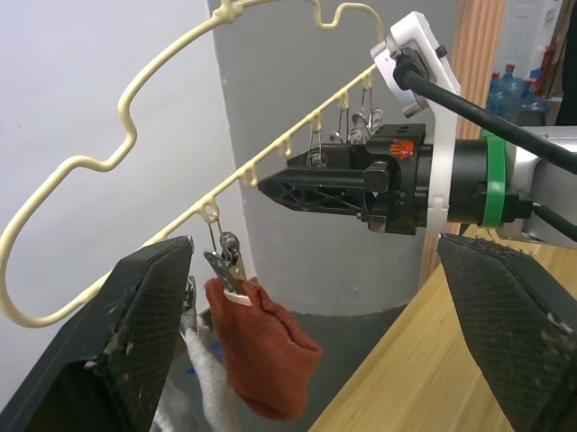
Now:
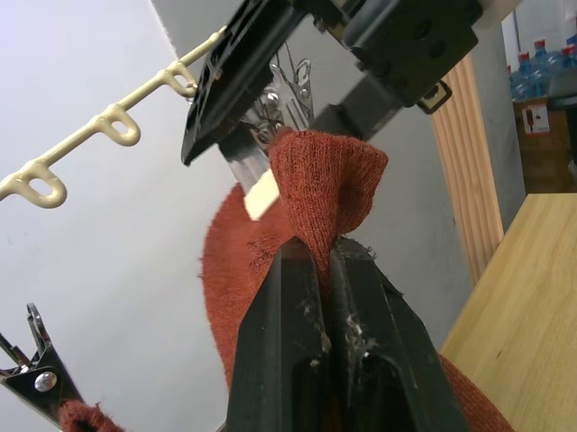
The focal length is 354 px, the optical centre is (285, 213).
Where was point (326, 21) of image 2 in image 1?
moved
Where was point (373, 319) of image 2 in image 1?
on the gripper
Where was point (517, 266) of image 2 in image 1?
hidden
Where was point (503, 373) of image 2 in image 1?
[437, 333]
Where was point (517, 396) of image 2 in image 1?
[443, 347]
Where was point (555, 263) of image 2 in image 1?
hidden
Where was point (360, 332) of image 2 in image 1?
on the gripper
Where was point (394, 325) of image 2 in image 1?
on the gripper
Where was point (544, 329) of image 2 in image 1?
hidden
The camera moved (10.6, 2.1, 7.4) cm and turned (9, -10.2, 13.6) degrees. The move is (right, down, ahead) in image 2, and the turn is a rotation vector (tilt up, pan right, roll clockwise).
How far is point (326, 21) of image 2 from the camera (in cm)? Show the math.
In image 1: it moved, so can't triangulate
Depth ~ 10.8 cm
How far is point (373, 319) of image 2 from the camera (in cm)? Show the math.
In image 1: it moves with the camera, so can't triangulate
Depth ~ 6.3 cm
